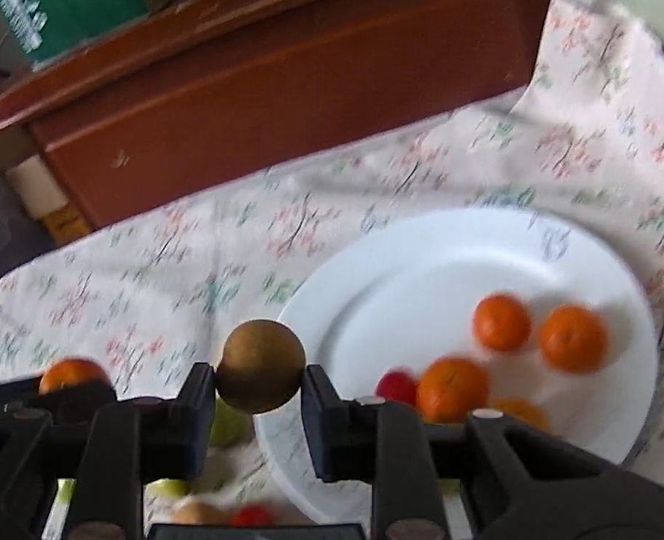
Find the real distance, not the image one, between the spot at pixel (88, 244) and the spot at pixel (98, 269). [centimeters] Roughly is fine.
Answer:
4
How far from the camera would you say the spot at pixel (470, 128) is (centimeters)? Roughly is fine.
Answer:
39
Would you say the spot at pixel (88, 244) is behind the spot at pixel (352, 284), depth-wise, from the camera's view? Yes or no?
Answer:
yes
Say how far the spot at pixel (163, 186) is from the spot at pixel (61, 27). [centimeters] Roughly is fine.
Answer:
16
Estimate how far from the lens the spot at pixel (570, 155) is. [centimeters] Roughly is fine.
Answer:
35
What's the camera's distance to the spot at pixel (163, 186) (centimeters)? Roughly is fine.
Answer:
44
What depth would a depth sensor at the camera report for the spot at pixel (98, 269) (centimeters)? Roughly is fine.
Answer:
43
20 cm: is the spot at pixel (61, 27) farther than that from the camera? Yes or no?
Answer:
yes
